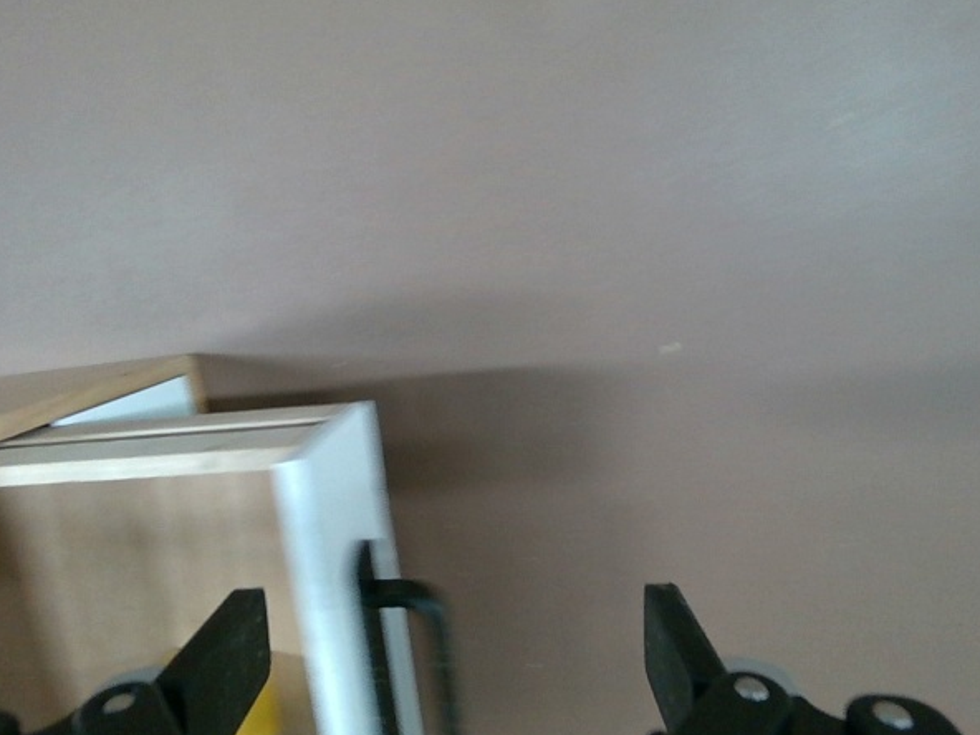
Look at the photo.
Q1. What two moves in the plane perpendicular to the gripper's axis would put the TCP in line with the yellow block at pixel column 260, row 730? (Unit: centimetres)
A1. Move the gripper 11 cm to the left and 14 cm down.

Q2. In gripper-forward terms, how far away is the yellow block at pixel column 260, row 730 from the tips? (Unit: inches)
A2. 6 in ahead.

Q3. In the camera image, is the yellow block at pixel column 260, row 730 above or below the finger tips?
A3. The yellow block at pixel column 260, row 730 appears below the finger tips in the camera image.

